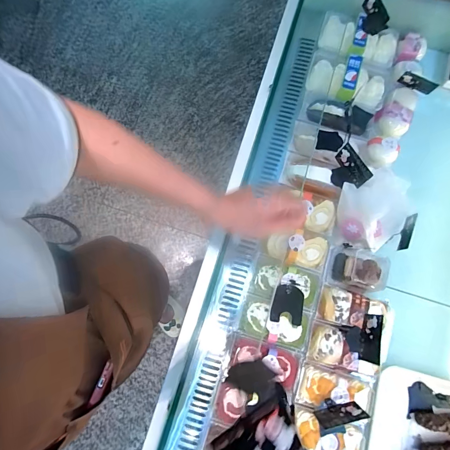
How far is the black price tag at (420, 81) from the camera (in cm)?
77.1
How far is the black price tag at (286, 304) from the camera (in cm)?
64.4
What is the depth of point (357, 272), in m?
0.62
